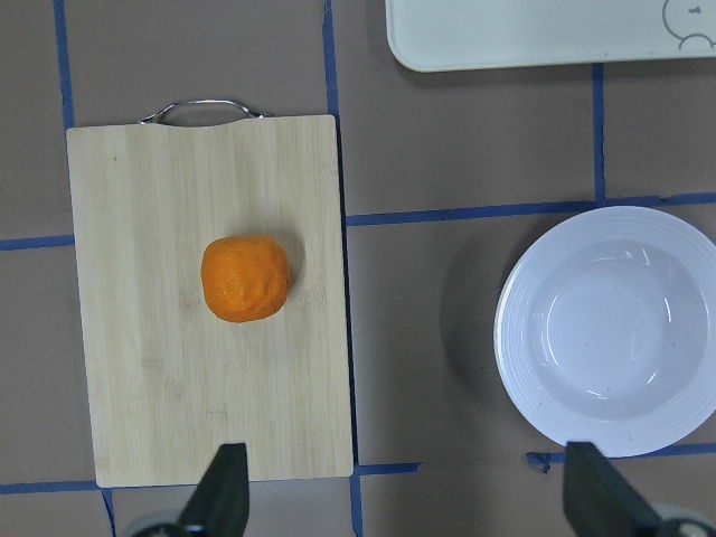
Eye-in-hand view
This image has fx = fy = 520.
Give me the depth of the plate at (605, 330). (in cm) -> 48.6 cm.
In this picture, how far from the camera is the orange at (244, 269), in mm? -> That's 410 mm.
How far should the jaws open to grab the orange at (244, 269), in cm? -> About 7.0 cm across.
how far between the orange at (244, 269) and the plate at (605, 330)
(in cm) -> Straight line: 33.6 cm.
